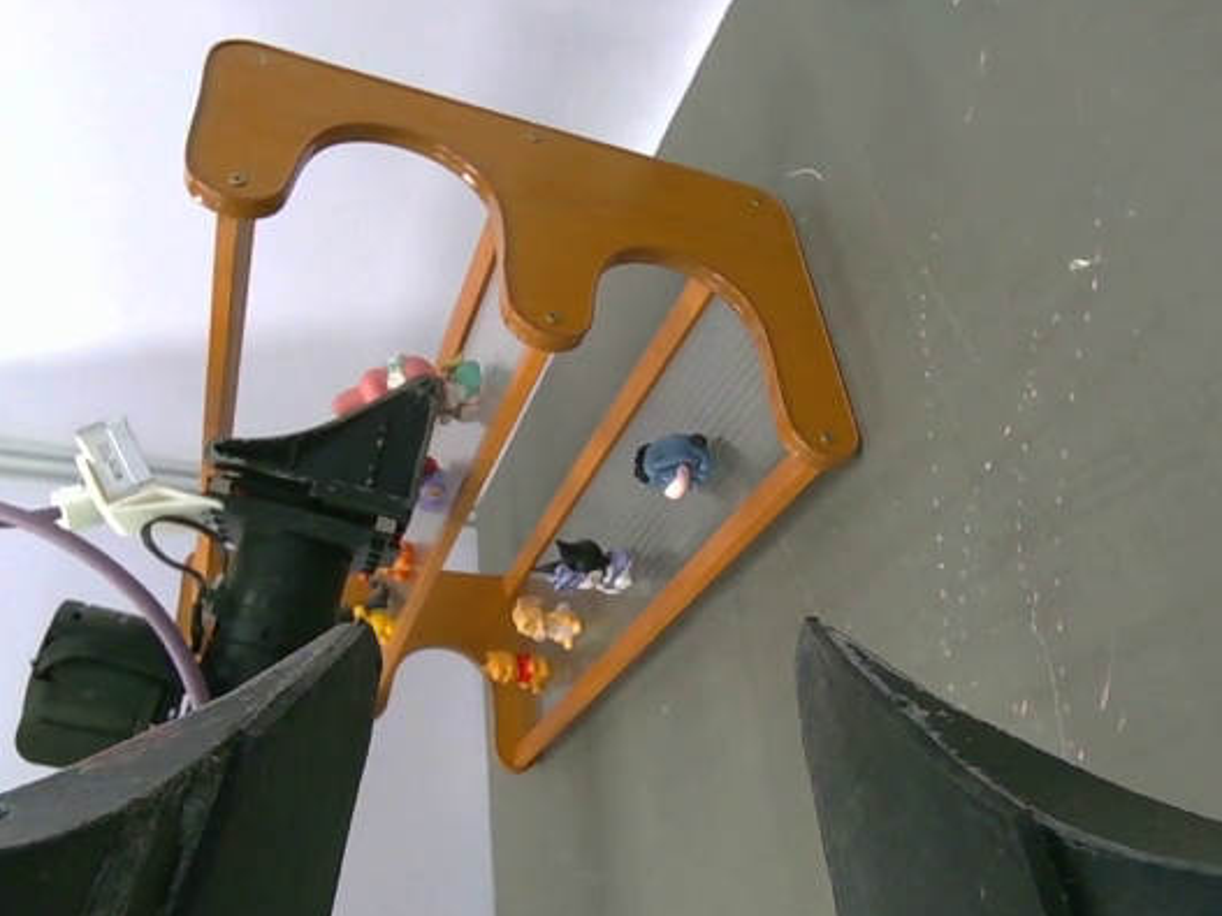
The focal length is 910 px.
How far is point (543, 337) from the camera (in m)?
0.393
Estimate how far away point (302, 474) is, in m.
0.441
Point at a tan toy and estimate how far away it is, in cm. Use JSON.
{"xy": [541, 624], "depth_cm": 69.4}
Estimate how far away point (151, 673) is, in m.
0.398
